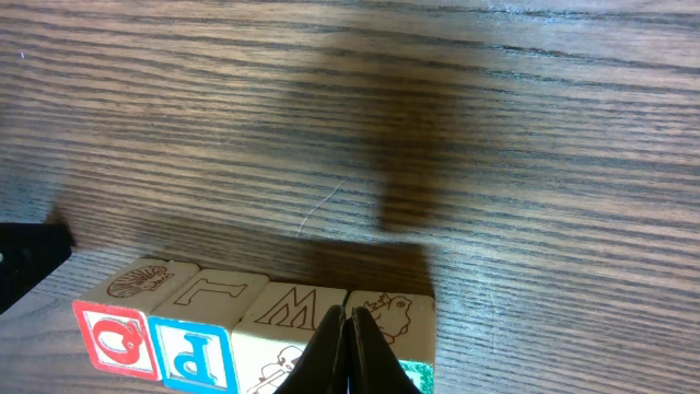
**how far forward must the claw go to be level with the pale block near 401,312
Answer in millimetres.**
About 16 mm, forward only.

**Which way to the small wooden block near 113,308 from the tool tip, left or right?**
Left, as far as I can tell.

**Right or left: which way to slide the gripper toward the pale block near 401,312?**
The answer is right.

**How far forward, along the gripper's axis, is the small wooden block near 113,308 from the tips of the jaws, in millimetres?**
Something like 17 mm.

